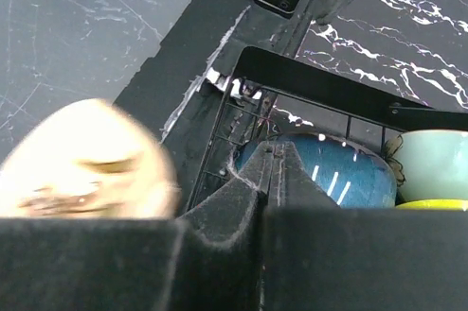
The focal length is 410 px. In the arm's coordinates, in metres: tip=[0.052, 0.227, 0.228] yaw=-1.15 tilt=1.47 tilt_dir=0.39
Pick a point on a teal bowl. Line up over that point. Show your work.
Teal bowl: pixel (450, 164)
Spot straight below the gripper: (207, 272)
Error right in the picture ≈ 0.164 m
Error up in the picture ≈ 0.065 m
Picture right, in the arm's axes = (cos(yaw), sin(yaw)) = (cos(-1.15), sin(-1.15)) = (0.408, -0.913)
Picture up, in the arm's axes = (-sin(yaw), cos(yaw)) = (0.913, 0.408)
Move = error right × picture right + error up × picture up = 0.164 × (0.408, -0.913) + 0.065 × (0.913, 0.408) = (0.126, -0.123) m
Goal = tip + move = (0.052, 0.227) + (0.126, -0.123) = (0.178, 0.104) m
Distance to move = √(0.126² + (-0.123)²) = 0.176 m
Lined up before the move (within 0.02 m)? 0.176 ≥ 0.02, so no
